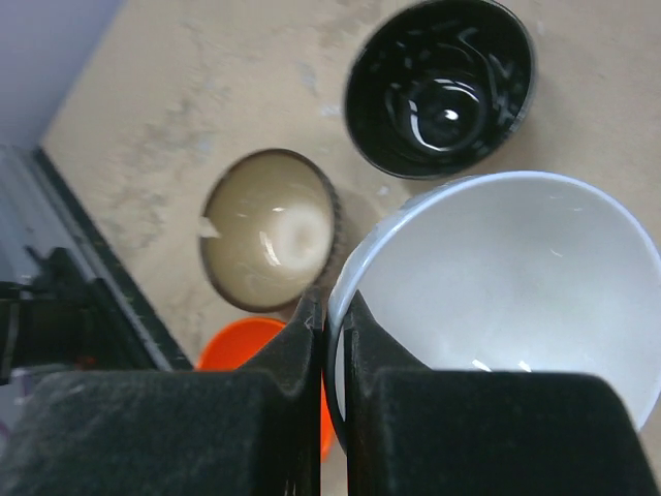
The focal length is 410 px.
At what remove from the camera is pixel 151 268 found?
1.306ft

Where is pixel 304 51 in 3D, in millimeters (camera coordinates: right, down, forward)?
(-29, -175, 349)

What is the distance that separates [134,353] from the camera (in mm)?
390

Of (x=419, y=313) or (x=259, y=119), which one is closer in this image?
(x=419, y=313)

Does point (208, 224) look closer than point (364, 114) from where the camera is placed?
No

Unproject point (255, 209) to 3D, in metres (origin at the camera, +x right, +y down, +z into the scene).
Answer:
(-0.064, -0.035, 0.318)

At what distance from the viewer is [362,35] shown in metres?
0.33

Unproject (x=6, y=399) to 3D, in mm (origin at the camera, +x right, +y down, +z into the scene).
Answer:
(-362, 160, 438)

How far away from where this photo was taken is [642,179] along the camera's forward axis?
0.774ft

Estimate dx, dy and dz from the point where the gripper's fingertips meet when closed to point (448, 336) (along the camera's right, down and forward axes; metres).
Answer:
(0.043, 0.015, 0.002)

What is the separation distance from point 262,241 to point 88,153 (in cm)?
28.5

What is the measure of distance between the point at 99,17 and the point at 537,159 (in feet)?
1.72

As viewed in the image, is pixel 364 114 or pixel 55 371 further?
pixel 55 371

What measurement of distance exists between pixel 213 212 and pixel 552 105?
0.801 feet

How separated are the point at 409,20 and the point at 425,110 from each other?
0.06 meters

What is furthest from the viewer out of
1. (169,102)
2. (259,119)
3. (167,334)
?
(169,102)

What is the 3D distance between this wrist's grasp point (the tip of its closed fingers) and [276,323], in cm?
12.7

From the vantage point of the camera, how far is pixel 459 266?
0.474ft

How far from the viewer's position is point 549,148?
259 mm

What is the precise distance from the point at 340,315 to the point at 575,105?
235mm

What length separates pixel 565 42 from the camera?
262mm

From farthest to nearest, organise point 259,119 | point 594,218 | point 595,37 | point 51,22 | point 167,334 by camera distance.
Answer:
point 51,22 > point 167,334 > point 259,119 > point 595,37 > point 594,218

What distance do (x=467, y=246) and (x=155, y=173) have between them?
1.194ft

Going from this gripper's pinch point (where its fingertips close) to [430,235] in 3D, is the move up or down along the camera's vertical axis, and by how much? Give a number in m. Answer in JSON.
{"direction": "up", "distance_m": 0.022}

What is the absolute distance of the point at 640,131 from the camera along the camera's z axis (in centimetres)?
23.9

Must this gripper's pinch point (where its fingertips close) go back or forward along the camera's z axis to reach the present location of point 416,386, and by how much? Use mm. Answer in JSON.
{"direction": "back", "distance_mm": 116}

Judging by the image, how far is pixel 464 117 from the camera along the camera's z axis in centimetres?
27.3
